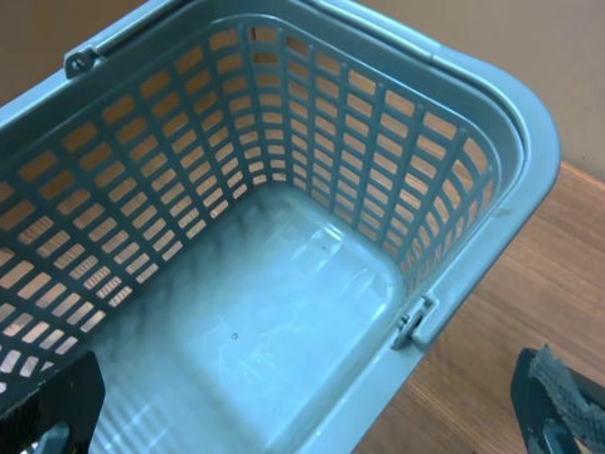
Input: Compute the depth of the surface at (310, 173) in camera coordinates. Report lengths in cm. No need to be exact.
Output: Somewhere near 47 centimetres.
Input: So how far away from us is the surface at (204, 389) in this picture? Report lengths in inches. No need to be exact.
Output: 16 inches or so.
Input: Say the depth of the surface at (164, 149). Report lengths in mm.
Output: Close to 381 millimetres.
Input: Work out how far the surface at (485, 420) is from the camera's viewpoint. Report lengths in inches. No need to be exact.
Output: Maybe 16 inches.
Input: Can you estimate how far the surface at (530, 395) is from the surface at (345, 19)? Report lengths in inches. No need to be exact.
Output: ~11 inches
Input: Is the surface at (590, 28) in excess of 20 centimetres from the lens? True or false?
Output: True
